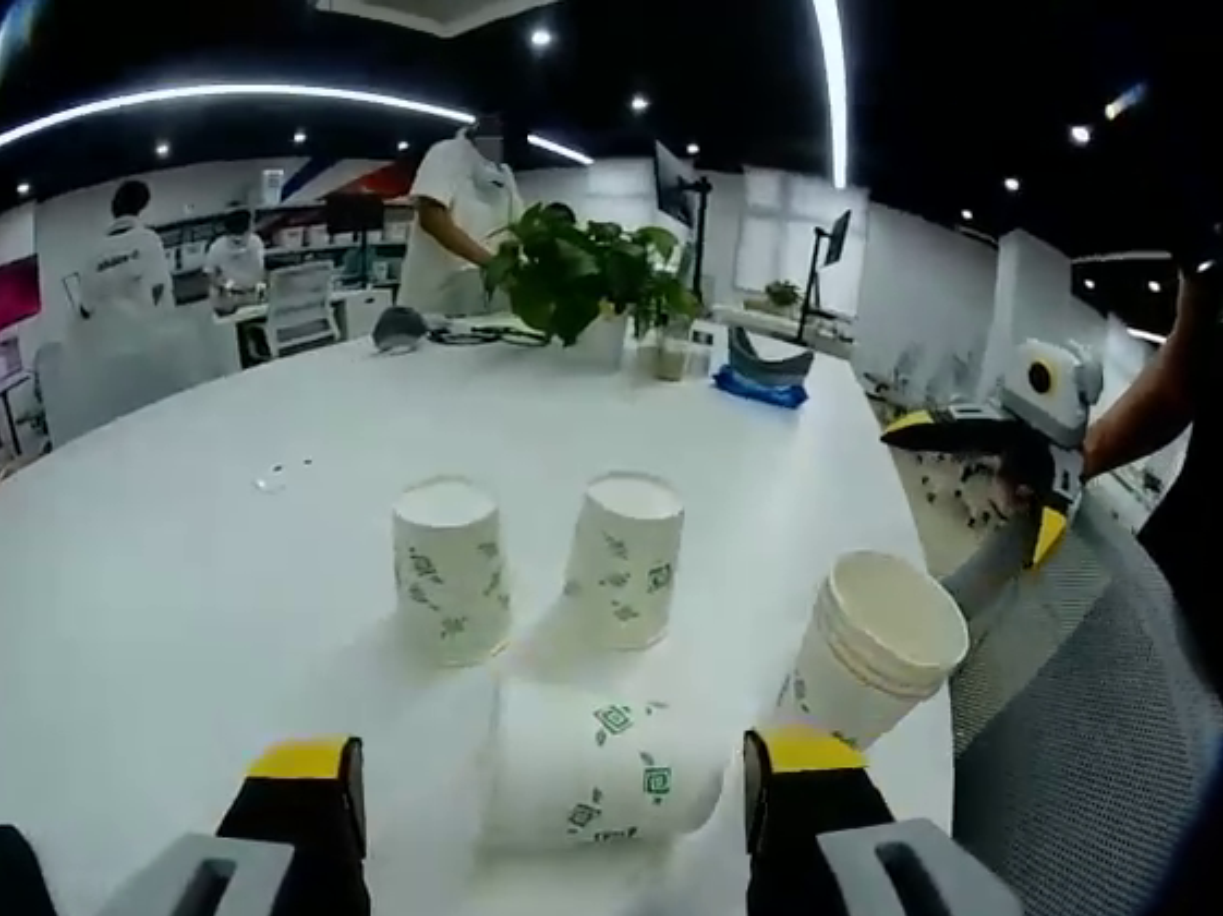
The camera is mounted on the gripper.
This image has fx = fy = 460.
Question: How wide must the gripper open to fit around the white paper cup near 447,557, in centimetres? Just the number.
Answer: 5.5

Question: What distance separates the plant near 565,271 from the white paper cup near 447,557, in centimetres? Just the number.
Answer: 61.9

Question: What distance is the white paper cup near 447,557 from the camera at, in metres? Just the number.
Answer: 0.210

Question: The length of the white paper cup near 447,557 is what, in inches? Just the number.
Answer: 4.0

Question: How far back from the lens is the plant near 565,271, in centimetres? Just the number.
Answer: 66.1

